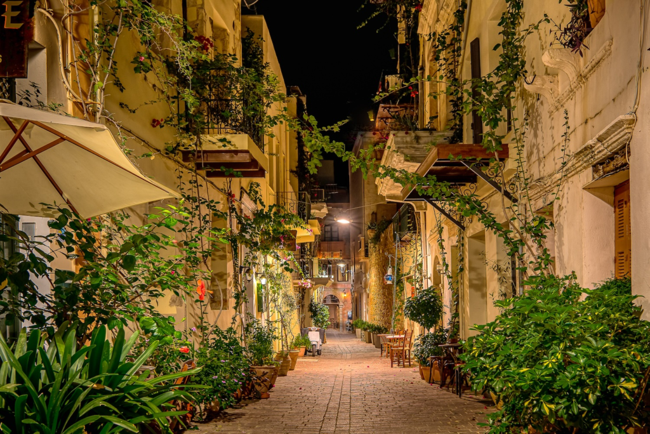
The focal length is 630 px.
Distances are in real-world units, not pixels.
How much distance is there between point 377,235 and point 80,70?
23.1 metres

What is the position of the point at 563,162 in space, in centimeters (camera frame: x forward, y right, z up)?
(670, 252, 58)

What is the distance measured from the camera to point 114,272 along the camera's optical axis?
16.6ft

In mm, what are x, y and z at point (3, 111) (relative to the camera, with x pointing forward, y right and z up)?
(3719, -1884, 619)

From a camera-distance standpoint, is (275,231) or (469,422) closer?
(469,422)

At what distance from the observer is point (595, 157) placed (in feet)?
18.7

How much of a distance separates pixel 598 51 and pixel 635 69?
94 cm

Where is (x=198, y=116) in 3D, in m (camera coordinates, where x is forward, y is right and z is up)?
(9.55, -1.90, 1.52)

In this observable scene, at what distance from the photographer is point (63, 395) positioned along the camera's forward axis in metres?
3.85

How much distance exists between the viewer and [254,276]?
15.5 meters

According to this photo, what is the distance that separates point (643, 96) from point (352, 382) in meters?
10.1

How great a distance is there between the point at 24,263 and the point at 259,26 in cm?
1323

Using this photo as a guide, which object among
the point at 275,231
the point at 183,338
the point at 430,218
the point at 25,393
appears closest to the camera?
the point at 25,393

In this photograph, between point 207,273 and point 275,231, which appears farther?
point 275,231

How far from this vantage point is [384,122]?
1714 cm

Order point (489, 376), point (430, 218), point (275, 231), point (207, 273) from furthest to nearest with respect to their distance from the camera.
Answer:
point (430, 218)
point (275, 231)
point (207, 273)
point (489, 376)

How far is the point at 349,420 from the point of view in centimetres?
868

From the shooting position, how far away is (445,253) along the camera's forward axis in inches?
571

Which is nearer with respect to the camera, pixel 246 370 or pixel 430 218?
pixel 246 370

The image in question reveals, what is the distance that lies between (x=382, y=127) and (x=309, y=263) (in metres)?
11.7

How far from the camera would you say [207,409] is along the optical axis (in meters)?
8.76

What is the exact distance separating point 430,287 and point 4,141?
38.6ft

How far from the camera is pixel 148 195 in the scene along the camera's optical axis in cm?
524
